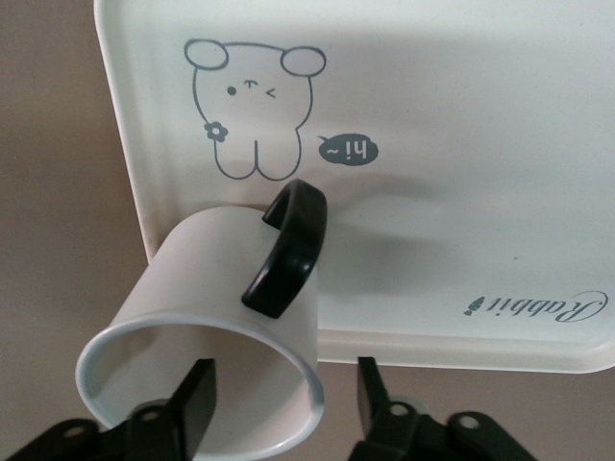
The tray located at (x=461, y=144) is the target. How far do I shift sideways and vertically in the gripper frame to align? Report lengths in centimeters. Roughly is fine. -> You'd move 8 cm to the right and 10 cm up.
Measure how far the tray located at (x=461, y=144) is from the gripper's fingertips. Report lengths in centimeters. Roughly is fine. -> Estimated at 13 cm.
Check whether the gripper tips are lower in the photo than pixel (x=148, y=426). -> No.
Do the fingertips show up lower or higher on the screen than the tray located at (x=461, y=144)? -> In the photo, the fingertips appear lower than the tray located at (x=461, y=144).
